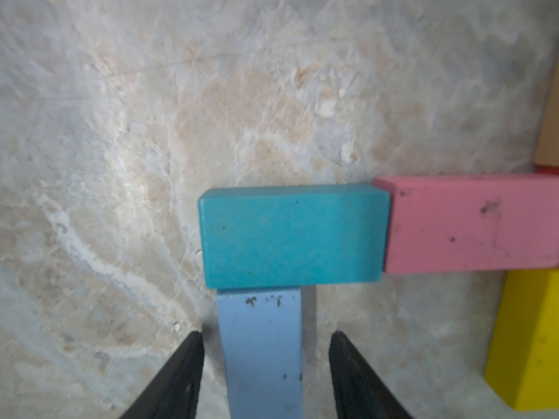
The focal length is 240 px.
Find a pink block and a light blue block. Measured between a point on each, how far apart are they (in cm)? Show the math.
Pink block: at (475, 221), depth ≈ 7.6 cm
Light blue block: at (259, 365), depth ≈ 8.5 cm
Gap across the image ≈ 8.5 cm
Depth gap = 8.5 - 7.6 = 0.9 cm
Total distance = √(gap across the image² + depth gap²) = √(8.5² + 0.9²) = 8.5 cm
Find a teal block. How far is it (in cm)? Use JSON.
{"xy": [293, 236], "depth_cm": 7.6}
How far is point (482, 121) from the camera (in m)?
0.082
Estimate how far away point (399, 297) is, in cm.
10.0
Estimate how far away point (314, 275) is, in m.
0.079
